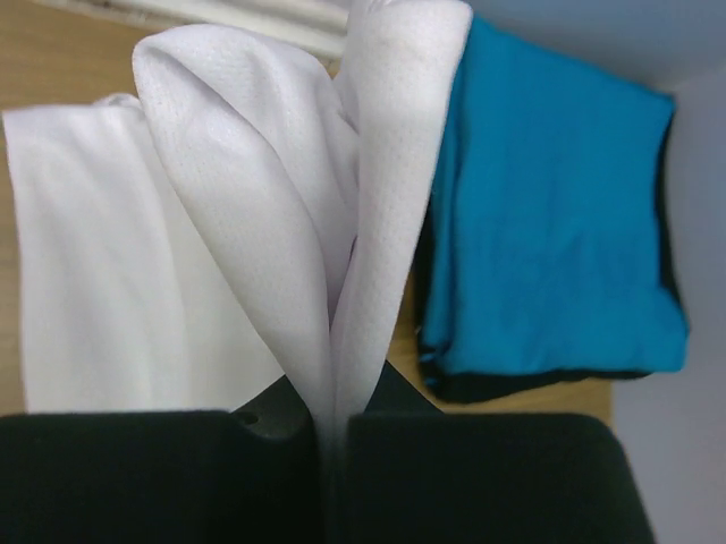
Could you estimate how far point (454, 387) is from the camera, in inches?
The depth is 11.1 in.
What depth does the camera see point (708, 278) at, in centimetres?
35.5 cm from the camera.
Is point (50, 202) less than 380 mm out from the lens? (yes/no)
Yes
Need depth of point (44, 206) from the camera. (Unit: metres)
I'd estimate 0.202 m.
